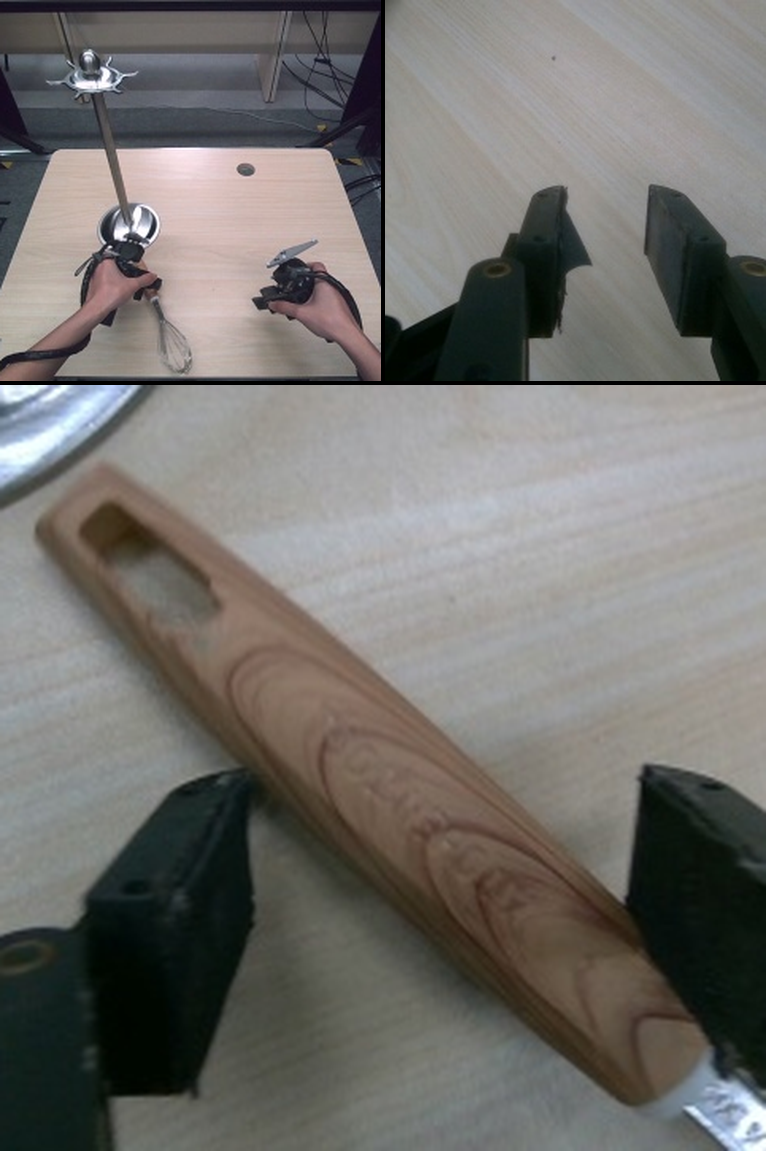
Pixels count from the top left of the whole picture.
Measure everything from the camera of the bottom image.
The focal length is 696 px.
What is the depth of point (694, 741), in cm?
12.5
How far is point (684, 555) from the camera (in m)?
0.129
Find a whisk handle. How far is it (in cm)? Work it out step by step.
Position in the image: (381, 782)
Edge pixels: (64, 493), (701, 1082)
Span in pixels = sqrt((701 - 64)**2 + (1082 - 493)**2) = 868 px
Real span ~ 12.0 cm
Distance = focal length * real span / span in pixels = 696 * 12.0 / 868 = 9.6 cm
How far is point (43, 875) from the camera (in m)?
0.107
